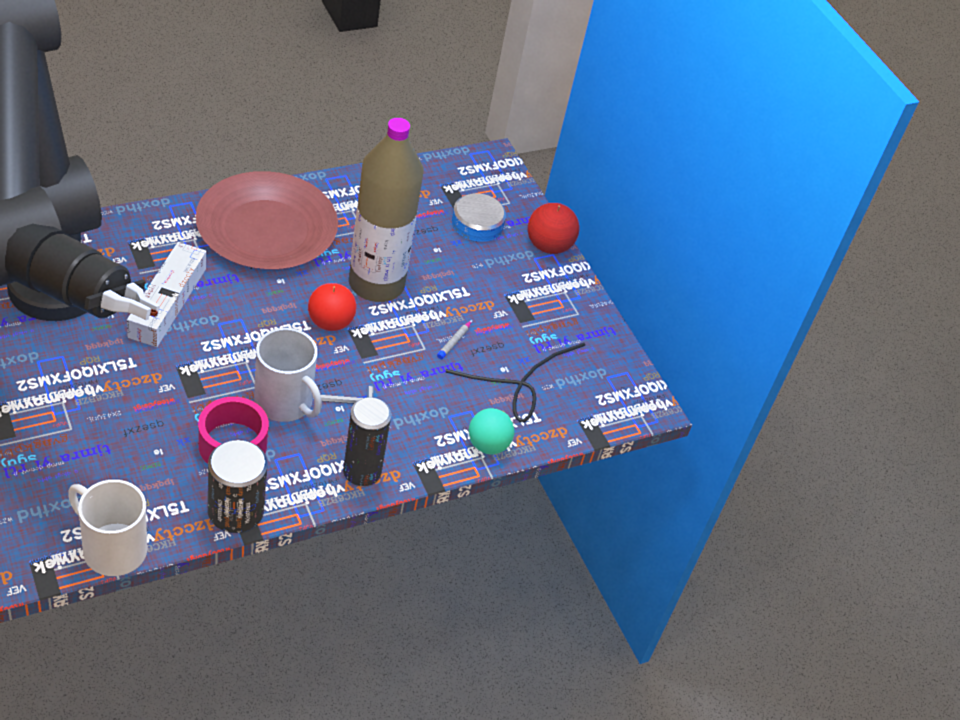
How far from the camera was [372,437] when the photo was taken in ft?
6.057

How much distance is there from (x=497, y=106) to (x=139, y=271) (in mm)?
1619

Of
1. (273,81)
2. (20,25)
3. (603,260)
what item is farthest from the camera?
(273,81)

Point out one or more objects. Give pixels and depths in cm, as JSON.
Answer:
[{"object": "pen", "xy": [453, 340], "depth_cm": 211.9}, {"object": "ball", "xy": [491, 431], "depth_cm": 195.6}]

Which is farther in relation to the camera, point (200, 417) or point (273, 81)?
point (273, 81)

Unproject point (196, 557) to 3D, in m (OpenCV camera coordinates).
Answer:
(-0.364, 0.253, 1.819)

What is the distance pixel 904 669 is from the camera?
2.784 metres

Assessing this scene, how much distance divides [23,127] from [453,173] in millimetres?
817

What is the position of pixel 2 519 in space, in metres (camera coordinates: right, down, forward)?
(-0.610, 0.204, 1.811)

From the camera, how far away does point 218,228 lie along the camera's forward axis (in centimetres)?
220.2

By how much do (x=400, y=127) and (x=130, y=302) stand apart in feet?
1.632

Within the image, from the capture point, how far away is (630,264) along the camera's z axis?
7.875 feet

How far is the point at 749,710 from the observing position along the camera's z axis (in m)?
2.671

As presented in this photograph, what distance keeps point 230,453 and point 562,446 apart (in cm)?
49.3

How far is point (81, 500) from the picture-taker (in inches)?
68.32

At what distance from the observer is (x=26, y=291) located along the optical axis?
202.3 cm

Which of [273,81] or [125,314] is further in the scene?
[273,81]

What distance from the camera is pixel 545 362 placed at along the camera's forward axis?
6.985 ft
